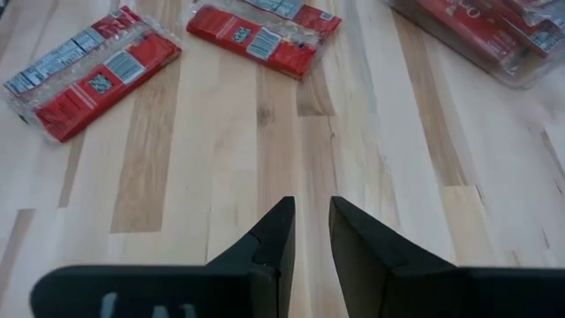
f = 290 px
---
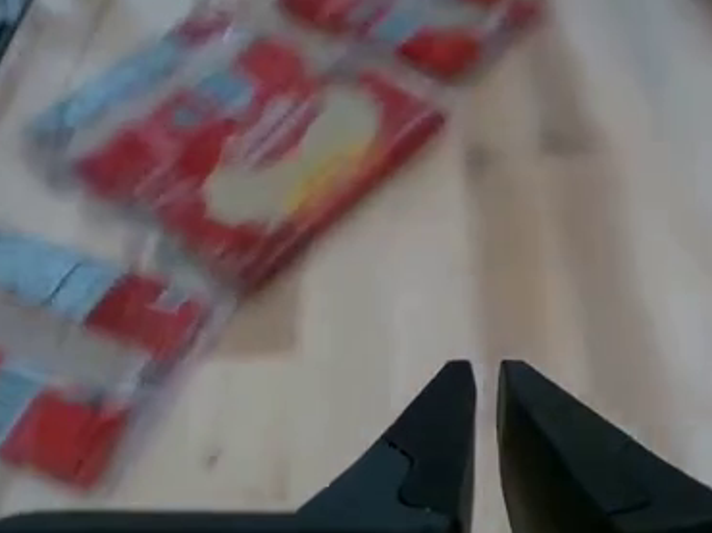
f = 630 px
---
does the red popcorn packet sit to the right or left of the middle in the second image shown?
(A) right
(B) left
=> (B)
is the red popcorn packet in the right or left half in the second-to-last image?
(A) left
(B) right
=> (A)
